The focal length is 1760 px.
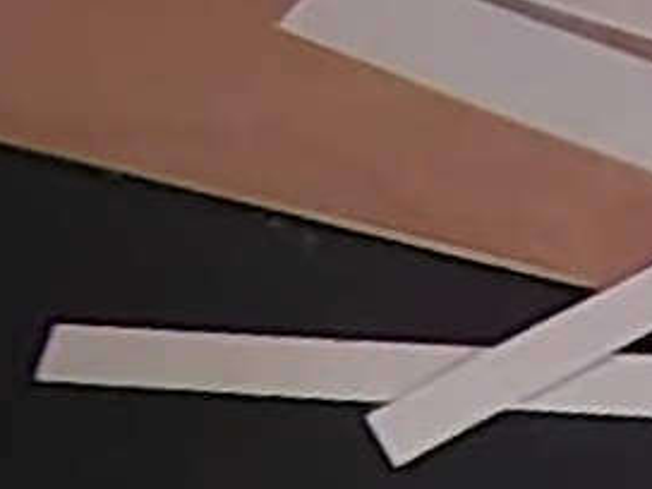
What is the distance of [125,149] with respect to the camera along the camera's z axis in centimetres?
72.1

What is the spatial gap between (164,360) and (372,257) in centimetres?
8.6

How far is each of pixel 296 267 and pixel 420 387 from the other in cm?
8.0

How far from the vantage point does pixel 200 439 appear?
0.635 m

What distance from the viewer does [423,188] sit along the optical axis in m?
0.685

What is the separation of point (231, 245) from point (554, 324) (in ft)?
0.453

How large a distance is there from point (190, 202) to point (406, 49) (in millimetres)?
110

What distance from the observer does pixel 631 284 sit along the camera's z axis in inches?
25.21

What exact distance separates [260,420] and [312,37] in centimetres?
18.5

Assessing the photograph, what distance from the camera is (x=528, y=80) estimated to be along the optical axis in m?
0.711

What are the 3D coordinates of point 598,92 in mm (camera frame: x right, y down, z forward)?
(110, -62, 703)

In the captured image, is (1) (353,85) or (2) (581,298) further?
(1) (353,85)

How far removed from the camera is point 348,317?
2.151 feet

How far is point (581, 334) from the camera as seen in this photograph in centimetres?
63.5

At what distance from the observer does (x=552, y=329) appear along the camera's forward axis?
0.638 metres

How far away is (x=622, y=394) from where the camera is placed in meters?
0.617

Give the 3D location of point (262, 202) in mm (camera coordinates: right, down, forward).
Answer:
(-24, -17, 697)

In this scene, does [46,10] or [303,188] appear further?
[46,10]

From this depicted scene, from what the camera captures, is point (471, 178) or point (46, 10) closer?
point (471, 178)

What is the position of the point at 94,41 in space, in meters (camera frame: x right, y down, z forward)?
(-0.095, -0.084, 0.743)

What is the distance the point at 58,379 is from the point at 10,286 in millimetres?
93
